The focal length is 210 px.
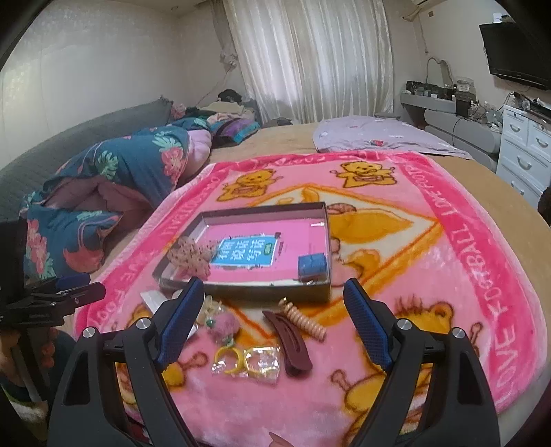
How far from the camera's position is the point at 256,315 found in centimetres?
28.1

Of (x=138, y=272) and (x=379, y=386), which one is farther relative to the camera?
(x=138, y=272)

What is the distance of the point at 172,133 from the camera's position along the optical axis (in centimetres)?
75.9

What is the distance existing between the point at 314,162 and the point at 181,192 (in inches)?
19.65

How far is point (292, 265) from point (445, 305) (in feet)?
0.858

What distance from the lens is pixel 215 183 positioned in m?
0.768

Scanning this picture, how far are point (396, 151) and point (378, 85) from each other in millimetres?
2257

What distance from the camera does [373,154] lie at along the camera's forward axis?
70.9 cm

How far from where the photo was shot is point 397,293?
25.5 centimetres

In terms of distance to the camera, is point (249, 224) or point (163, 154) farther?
point (163, 154)

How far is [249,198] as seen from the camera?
0.606 m

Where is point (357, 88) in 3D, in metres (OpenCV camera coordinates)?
(1.097, -1.798, 2.180)

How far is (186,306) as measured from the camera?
0.092 metres

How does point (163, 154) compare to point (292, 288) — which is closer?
point (292, 288)

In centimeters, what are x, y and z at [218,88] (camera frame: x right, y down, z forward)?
(-77.1, -191.5, 242.3)

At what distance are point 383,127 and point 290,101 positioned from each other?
1.732 m

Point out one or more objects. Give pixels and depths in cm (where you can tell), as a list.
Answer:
- shallow grey box (248, 292): 28.9 cm
- maroon hair clip (288, 344): 21.6 cm
- pink pompom (224, 325): 23.8 cm
- pink speckled scrunchie (191, 258): 36.9 cm
- yellow ring (229, 359)
- small blue block (312, 265): 30.7 cm

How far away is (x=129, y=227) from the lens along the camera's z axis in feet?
2.156
